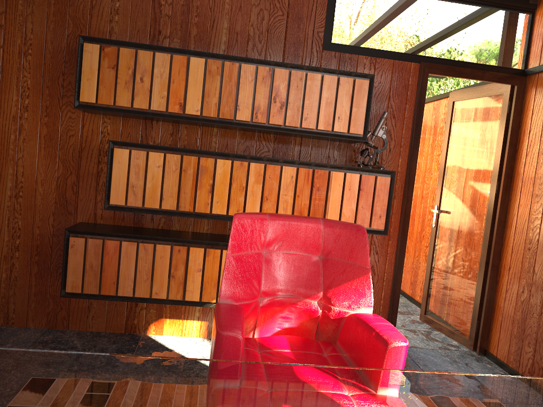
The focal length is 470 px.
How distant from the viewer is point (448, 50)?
10.1 ft

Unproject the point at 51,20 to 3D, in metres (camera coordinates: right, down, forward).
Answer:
(-1.30, -1.08, 2.78)

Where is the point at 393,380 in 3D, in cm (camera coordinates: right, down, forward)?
(32, 46, 123)

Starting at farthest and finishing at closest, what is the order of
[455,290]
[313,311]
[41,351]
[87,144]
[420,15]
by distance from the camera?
[455,290] > [420,15] > [87,144] > [313,311] > [41,351]

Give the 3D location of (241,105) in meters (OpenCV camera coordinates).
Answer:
(-0.17, -0.55, 2.63)

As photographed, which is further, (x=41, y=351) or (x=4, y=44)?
(x=4, y=44)

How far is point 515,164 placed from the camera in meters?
3.17

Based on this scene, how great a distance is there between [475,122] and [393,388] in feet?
9.35

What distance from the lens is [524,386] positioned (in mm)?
1273

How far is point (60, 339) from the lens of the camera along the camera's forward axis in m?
2.80

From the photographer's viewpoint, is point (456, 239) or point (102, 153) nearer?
point (102, 153)

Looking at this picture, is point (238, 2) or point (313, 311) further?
point (238, 2)

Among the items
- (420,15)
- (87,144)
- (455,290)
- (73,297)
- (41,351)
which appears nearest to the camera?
(41,351)

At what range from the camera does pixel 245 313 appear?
72.4 inches

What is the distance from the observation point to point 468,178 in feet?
11.6

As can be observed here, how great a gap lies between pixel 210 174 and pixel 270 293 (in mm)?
961

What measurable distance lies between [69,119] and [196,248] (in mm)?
1113

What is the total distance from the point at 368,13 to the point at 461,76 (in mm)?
731

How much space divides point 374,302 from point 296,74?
1589mm

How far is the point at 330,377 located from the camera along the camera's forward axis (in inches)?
47.4

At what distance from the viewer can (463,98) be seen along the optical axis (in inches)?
144

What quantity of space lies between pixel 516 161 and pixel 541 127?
0.97 ft

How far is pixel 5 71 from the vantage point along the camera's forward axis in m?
2.78
